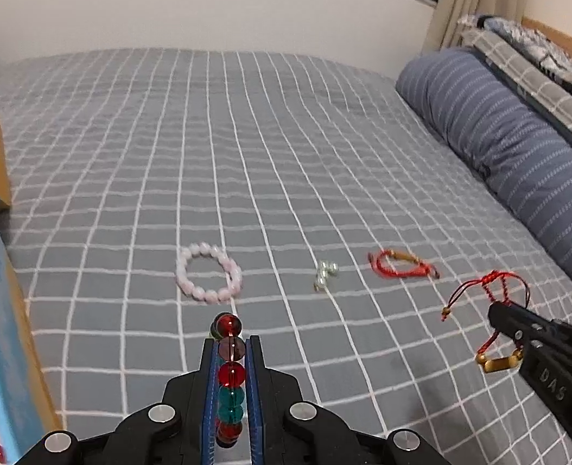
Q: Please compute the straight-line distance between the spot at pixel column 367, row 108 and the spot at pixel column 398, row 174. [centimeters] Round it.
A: Straight line: 38 cm.
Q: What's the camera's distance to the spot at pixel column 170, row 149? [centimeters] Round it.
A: Roughly 52 cm from the viewpoint.
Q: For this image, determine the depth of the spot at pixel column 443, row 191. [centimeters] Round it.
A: Approximately 63 cm.
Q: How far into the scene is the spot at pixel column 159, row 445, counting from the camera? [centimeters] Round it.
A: Depth: 6 cm.
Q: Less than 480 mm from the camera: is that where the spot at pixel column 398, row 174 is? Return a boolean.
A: false
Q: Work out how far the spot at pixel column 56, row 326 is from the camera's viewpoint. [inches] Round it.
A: 9 in from the camera.
